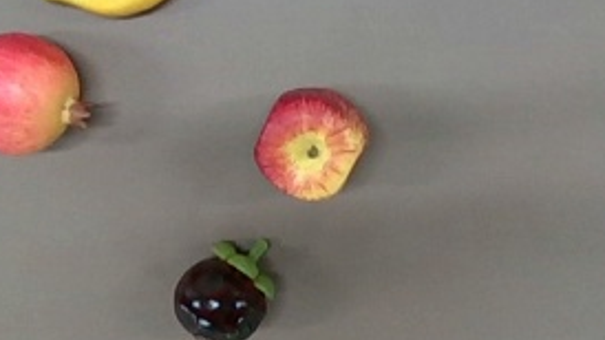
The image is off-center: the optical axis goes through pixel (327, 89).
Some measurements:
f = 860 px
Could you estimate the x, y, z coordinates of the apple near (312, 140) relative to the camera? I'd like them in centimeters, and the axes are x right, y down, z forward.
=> -0.9, 3.1, 51.8
